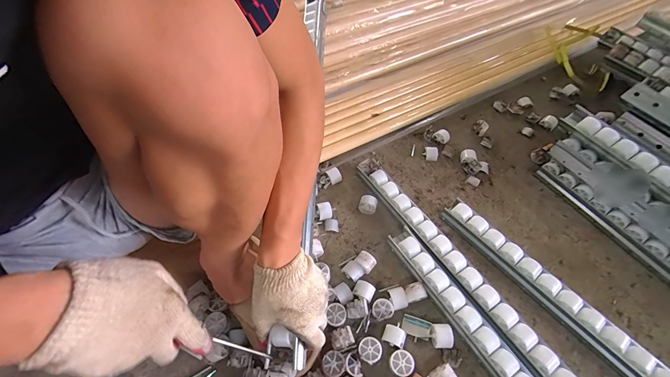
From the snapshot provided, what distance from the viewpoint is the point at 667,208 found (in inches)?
20.55

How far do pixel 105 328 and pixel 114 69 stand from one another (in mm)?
201

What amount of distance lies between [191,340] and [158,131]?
214mm

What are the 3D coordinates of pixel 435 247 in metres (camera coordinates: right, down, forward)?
(0.180, 0.105, 0.544)

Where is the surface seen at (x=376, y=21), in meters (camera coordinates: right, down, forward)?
(0.119, -0.475, 0.863)

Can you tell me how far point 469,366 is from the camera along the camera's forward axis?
47.0 centimetres

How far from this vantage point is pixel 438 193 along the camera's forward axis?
0.652 meters

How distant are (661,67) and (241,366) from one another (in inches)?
42.81

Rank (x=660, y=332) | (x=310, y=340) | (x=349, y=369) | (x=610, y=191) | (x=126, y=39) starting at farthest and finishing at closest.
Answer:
(x=610, y=191) > (x=660, y=332) > (x=349, y=369) > (x=310, y=340) > (x=126, y=39)

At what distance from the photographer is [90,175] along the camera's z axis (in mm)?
355

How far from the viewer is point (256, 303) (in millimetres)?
389

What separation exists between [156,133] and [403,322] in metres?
0.465

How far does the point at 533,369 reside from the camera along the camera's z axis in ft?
1.450

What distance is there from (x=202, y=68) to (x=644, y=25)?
116.9 cm

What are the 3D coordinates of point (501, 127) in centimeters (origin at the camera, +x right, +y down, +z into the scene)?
(42.5, -15.6, 77.3)

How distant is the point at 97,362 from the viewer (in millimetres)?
242

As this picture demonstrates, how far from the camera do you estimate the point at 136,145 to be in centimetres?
21.4

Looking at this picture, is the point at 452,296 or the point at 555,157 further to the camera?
the point at 555,157

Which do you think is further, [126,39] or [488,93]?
[488,93]

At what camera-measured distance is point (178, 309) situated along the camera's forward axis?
0.923 ft

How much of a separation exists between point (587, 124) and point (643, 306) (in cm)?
33.9

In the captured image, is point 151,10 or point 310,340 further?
point 310,340

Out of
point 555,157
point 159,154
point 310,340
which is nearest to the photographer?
point 159,154
